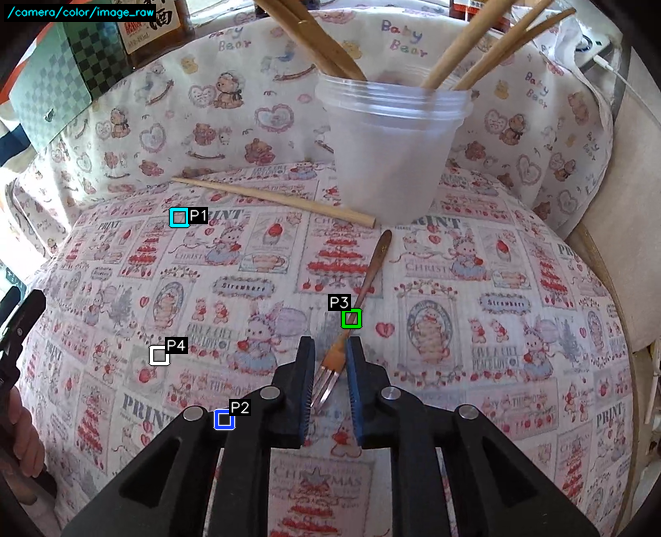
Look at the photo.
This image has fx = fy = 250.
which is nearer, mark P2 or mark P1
mark P2
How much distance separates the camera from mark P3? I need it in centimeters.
14.3
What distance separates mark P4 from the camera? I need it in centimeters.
13.5
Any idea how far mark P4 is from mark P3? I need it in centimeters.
12.8
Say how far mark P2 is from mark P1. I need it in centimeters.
20.1
